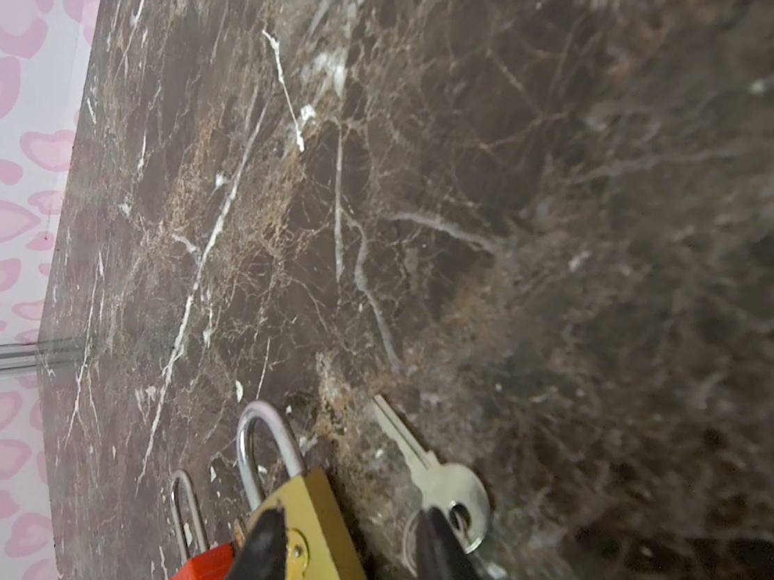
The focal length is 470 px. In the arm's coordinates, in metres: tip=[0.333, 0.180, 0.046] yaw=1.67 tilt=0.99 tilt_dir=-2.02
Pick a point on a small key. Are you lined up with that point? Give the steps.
Small key: at (434, 478)
Going straight down, the gripper lands at: (454, 484)
Offset right in the image ~ -0.006 m
Offset up in the image ~ 0.000 m
Image right, in the arm's axes = (cos(yaw), sin(yaw)) = (cos(1.67), sin(1.67)) = (-0.099, 0.995)
Image up, in the arm's axes = (-sin(yaw), cos(yaw)) = (-0.995, -0.099)
Move = offset right * image right + offset up * image up = -0.006 * (-0.099, 0.995) + 0.000 * (-0.995, -0.099) = (0.001, -0.006) m
Goal = tip + move = (0.333, 0.180) + (0.001, -0.006) = (0.334, 0.174) m
Length of the move = sqrt(0.001**2 + (-0.006)**2) = 0.006 m
Lined up (within 0.02 m)? 0.006 < 0.02, so yes
